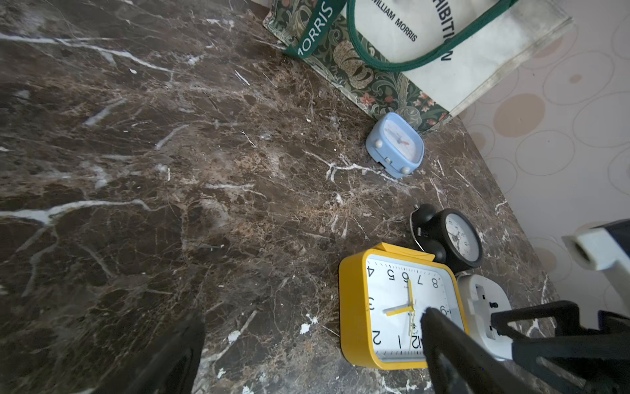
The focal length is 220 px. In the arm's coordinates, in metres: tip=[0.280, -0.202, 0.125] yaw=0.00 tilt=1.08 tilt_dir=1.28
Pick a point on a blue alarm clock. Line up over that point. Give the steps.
Blue alarm clock: pixel (394, 144)
Going straight down, the gripper lands at: (247, 329)
Offset right in the picture: about 0.183 m
Offset up in the picture: about 0.236 m
Picture right, in the arm's axes = (cos(yaw), sin(yaw)) = (cos(0.00), sin(0.00)) = (1.000, 0.000)
Picture up, in the arm's axes = (-sin(yaw), cos(yaw)) = (0.000, 1.000)
Move = offset right * picture right + offset up * picture up = 0.183 * (1.000, 0.000) + 0.236 * (0.000, 1.000) = (0.183, 0.236) m
Target = tip + move = (0.280, -0.202) + (0.183, 0.236) = (0.463, 0.034) m
Length of the move = sqrt(0.183^2 + 0.236^2) = 0.299 m
Lined up already (within 0.02 m)? 0.299 >= 0.02, so no
